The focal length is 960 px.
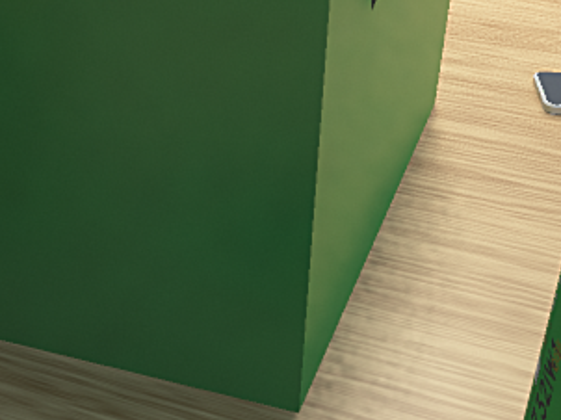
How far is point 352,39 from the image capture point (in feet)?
1.29

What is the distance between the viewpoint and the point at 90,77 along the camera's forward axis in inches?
15.26

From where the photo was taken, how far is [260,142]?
0.38 metres

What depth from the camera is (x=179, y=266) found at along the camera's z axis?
42.0 centimetres
